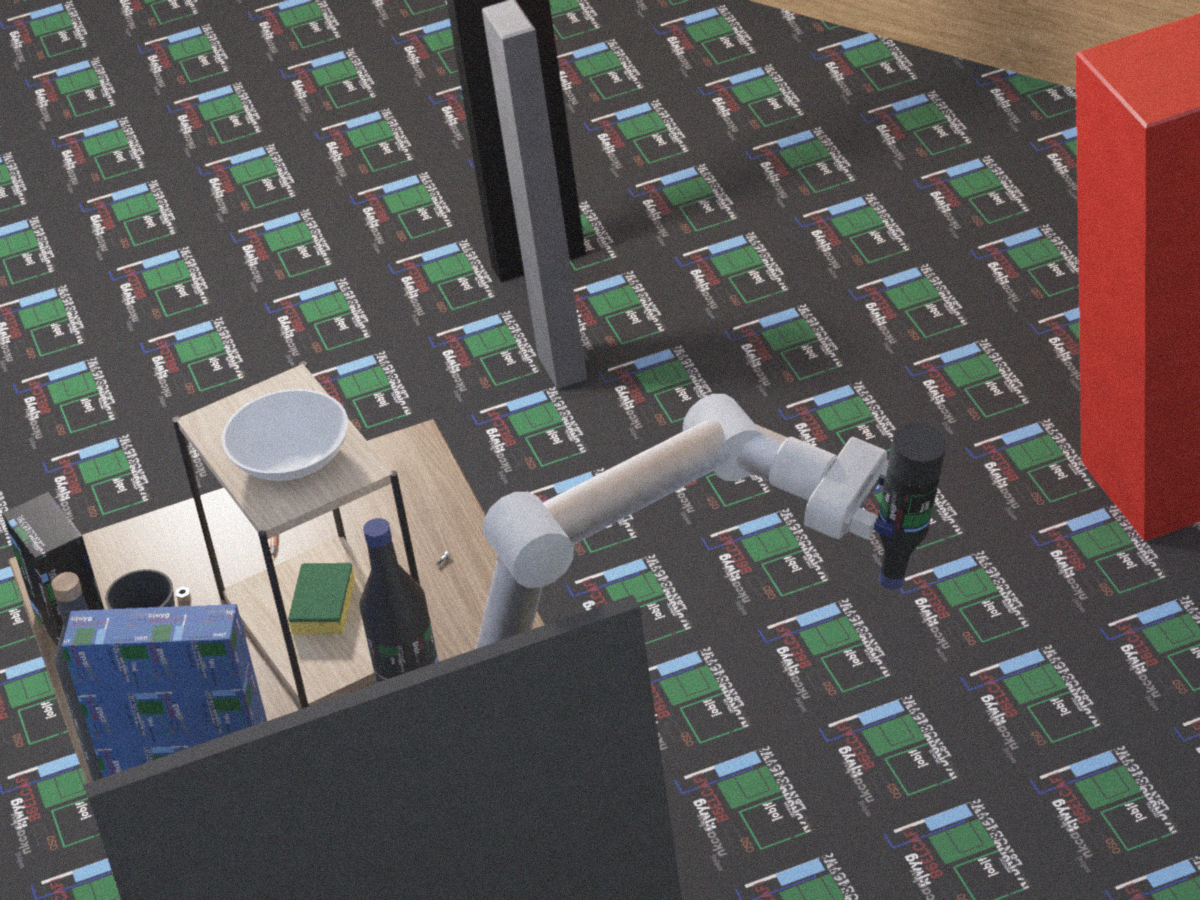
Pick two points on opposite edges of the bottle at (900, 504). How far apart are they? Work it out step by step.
Real size ~ 5.9 cm
Edges: (881, 501), (932, 511)
Size in pixels = sqrt((932 - 881)**2 + (511 - 501)**2) = 52 px
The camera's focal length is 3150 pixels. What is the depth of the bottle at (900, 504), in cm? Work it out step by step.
Depth = focal length * real size / size in pixels = 3150 * 5.9 / 52 = 357.4 cm
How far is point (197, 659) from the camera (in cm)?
342.9
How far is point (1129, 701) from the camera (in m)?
4.76
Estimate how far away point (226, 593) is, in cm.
387.1
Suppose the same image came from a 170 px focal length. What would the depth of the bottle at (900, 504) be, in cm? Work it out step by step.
Depth = focal length * real size / size in pixels = 170 * 5.9 / 52 = 19.3 cm
